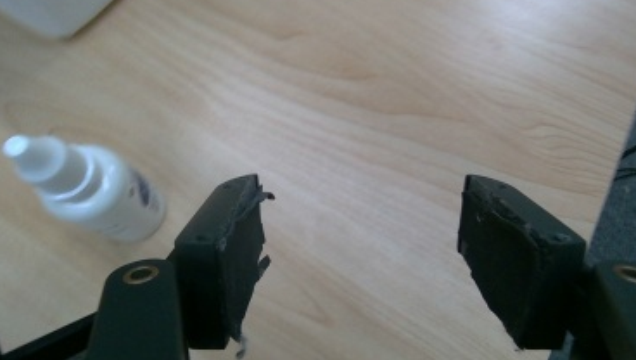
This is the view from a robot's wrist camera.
Operator: Guess how far the spot at (44, 123) is from the lens. Roughly is fine. Spell it out.
Robot: Twenty centimetres.
Operator: closer one? the spot at (491, 357) / the spot at (505, 134)
Robot: The spot at (491, 357).
Operator: Please report the distance between the lens and the spot at (614, 102). Roughly is fine. Spell it out.
Robot: Twenty-two centimetres.
Operator: Who's closer to the camera, the spot at (38, 248) or the spot at (7, 151)?
Robot: The spot at (7, 151).
Operator: Looking at this photo, what's the depth of the spot at (272, 80)? Roughly is fine. Spell it out.
Robot: Twenty-two centimetres.
